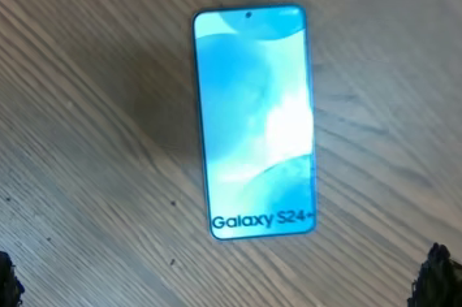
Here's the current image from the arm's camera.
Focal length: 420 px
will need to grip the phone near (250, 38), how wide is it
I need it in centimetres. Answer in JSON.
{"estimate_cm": 7.6}
